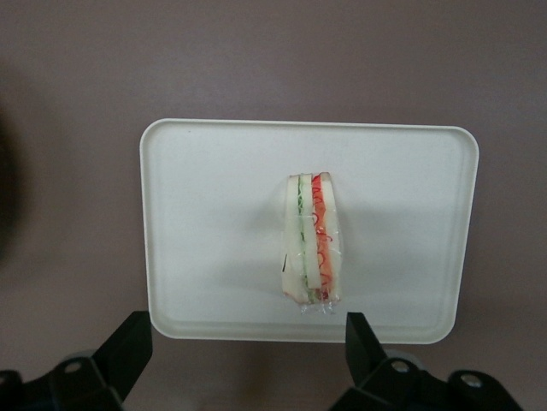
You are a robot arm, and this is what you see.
1. Would placing the tray at pixel (205, 171) require more free space than placing the sandwich?
yes
2. Claim one: the sandwich is bigger than the tray at pixel (205, 171). Claim two: the tray at pixel (205, 171) is bigger than the sandwich. Which claim is false, claim two or claim one?
claim one
